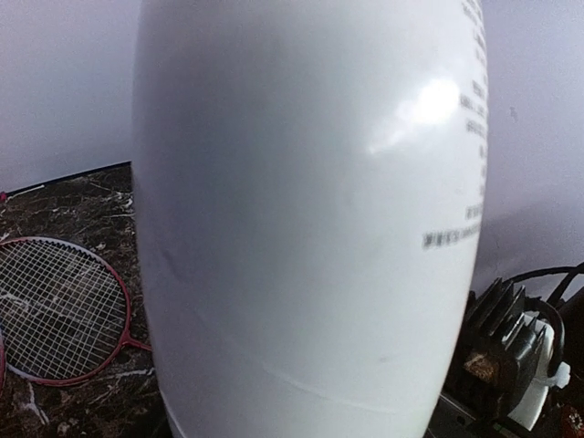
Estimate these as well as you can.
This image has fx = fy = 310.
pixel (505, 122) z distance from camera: 457mm
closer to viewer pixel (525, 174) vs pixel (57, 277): pixel (57, 277)
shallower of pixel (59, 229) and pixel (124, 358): pixel (124, 358)
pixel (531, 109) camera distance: 416mm
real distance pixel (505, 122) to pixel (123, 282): 679mm
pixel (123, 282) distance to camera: 375mm
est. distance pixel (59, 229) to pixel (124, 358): 224mm
